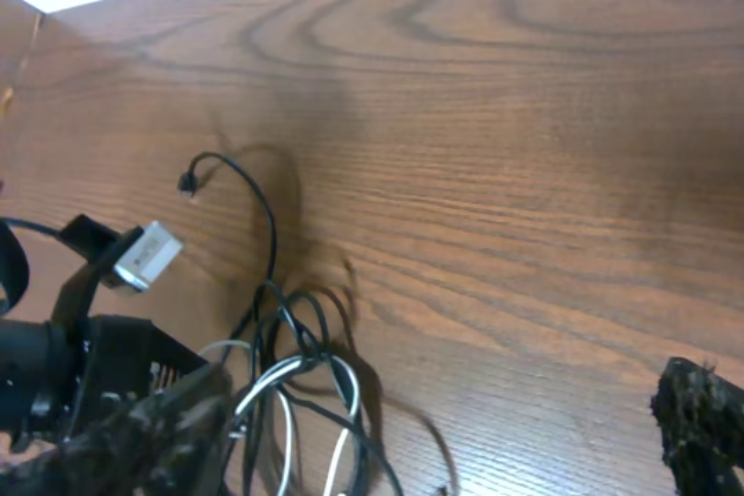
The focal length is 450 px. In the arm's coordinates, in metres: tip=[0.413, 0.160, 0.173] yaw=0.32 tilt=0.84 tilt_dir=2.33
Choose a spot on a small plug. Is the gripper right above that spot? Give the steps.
Small plug: at (188, 183)
Spot straight below the gripper: (576, 398)
Gap right in the picture ≈ -0.342 m
Gap up in the picture ≈ 0.190 m
Picture right, in the arm's axes = (cos(yaw), sin(yaw)) = (cos(0.32), sin(0.32)) = (0.949, 0.315)
Picture up, in the arm's axes = (-sin(yaw), cos(yaw)) = (-0.315, 0.949)
Move = gap right × picture right + gap up × picture up = -0.342 × (0.949, 0.315) + 0.190 × (-0.315, 0.949) = (-0.384, 0.073) m
New position = tip + move = (0.413, 0.160) + (-0.384, 0.073) = (0.029, 0.233) m
Length of the move = √((-0.384)² + 0.073²) = 0.391 m
Lined up (within 0.02 m)? 0.391 ≥ 0.02, so no
